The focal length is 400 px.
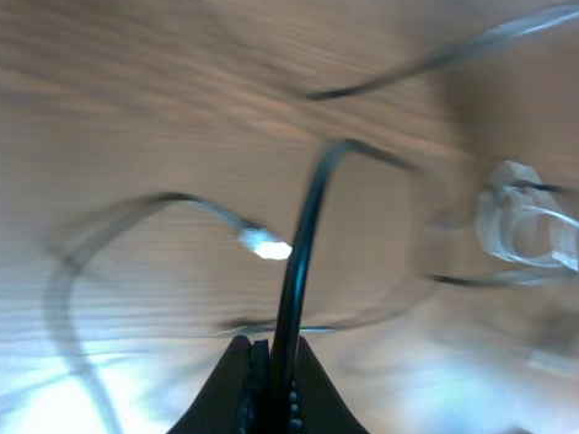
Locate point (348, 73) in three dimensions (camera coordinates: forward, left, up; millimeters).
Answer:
(406, -59, 145)

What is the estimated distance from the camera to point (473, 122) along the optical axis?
0.519m

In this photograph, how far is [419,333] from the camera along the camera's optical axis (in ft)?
1.542

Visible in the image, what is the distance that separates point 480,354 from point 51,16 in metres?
0.588

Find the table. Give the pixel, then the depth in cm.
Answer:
(58, 118), 26.7 cm

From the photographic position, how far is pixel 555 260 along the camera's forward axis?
2.092 ft

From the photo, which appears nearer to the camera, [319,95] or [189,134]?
[189,134]

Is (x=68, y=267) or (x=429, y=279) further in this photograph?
(x=429, y=279)

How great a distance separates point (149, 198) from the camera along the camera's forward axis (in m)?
0.301

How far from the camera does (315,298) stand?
0.388 metres

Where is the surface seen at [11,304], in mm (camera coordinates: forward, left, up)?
(253, 184, -58)

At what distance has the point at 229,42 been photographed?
33.5 cm

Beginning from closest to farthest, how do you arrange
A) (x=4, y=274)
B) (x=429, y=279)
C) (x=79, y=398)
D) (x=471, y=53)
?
(x=4, y=274) < (x=79, y=398) < (x=429, y=279) < (x=471, y=53)

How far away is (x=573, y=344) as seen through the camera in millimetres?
675

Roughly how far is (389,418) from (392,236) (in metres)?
0.202

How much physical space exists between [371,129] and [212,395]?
39.1 cm

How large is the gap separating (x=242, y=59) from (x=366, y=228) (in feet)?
0.679

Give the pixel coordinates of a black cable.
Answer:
(303, 217)

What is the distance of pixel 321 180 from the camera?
38.9 cm
